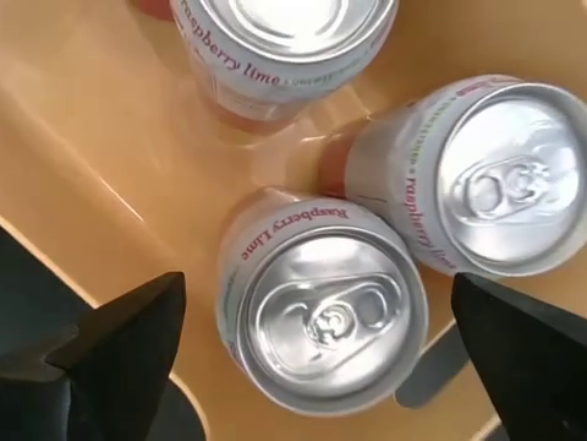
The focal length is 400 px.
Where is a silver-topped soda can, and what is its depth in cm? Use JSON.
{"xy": [322, 304], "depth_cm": 9.7}
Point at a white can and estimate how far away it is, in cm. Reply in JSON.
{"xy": [279, 49], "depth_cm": 9.6}
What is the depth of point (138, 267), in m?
0.189
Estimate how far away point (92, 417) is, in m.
0.064
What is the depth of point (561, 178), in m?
0.105
